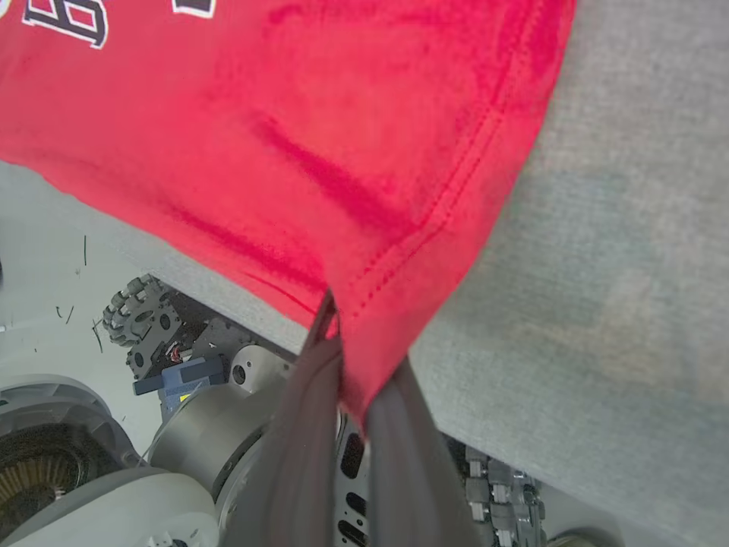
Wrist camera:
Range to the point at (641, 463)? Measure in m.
The point at (641, 463) is at a depth of 0.115 m.
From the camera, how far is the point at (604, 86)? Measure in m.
Relative to the camera, the point at (604, 86) sits at a depth of 0.103 m.
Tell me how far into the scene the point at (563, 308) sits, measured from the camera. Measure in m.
Along the camera's viewing axis, the point at (563, 308) is 0.118 m out.
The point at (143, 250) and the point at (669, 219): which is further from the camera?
Depth comparison of the point at (143, 250) and the point at (669, 219): the farther is the point at (143, 250).
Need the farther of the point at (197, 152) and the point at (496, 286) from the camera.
Of the point at (197, 152) and the point at (496, 286), the camera is farther from the point at (197, 152).
